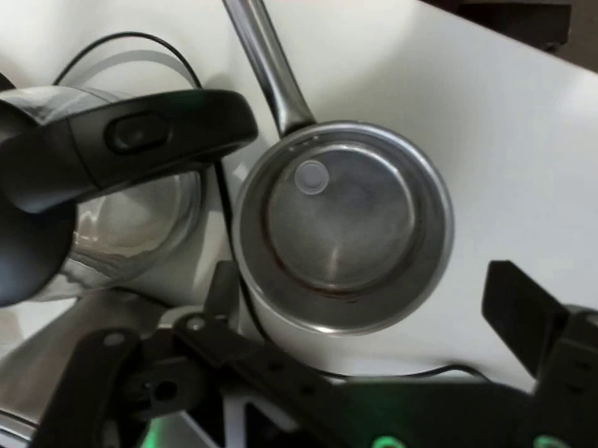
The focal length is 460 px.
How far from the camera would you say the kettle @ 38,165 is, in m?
0.211 m

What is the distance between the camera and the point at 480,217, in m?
0.386 m

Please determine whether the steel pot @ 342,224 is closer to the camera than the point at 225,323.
no

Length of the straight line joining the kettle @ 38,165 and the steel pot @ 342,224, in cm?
24.4 cm

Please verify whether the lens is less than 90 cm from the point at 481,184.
yes

